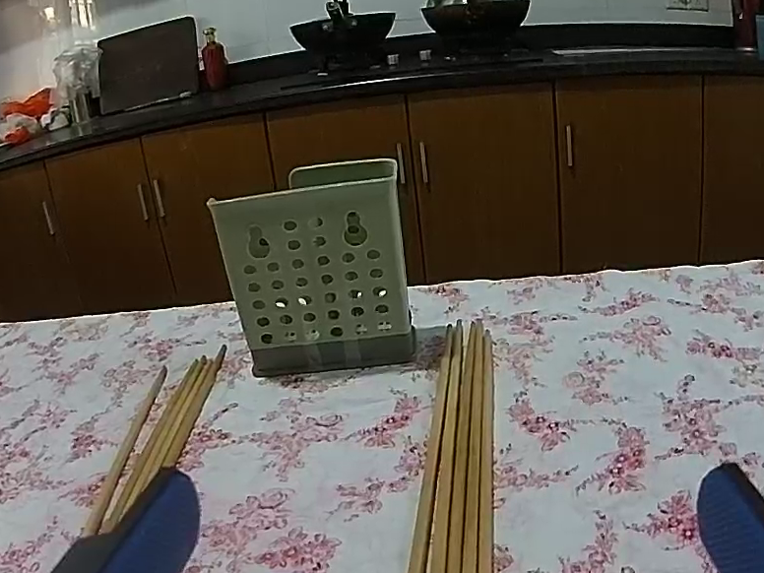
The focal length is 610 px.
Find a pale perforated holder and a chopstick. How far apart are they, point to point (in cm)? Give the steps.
Pale perforated holder: at (314, 257), depth ≈ 42.0 cm
Chopstick: at (440, 409), depth ≈ 39.4 cm
Difference across the image ≈ 13.6 cm
Depth difference = 42.0 - 39.4 = 2.6 cm
Distance = sqrt(difference across the image^2 + depth difference^2) = sqrt(13.6^2 + 2.6^2) = 13.8 cm
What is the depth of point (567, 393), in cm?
41.0
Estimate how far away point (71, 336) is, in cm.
55.7
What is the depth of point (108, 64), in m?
1.891
